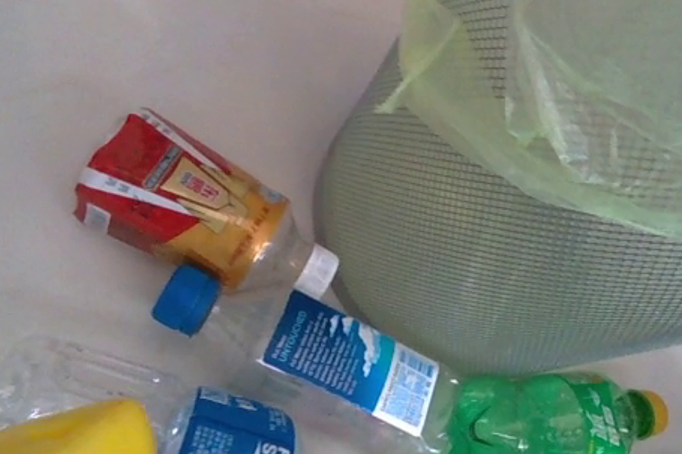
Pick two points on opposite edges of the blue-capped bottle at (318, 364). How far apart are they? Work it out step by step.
Physical span ≈ 15.8 cm
Edge pixels: (163, 289), (446, 427)
Span in the image = √((446 − 163)² + (427 − 289)²) = 315 px
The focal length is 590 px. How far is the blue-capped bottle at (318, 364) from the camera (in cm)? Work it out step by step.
Distance from the camera = focal length × physical span / span in the image = 590 × 15.8 / 315 = 29.6 cm
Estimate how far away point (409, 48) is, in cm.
23.1
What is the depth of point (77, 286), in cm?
29.6
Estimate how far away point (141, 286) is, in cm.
31.1
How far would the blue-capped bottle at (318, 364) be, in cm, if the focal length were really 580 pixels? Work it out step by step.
Distance from the camera = focal length × physical span / span in the image = 580 × 15.8 / 315 = 29.1 cm
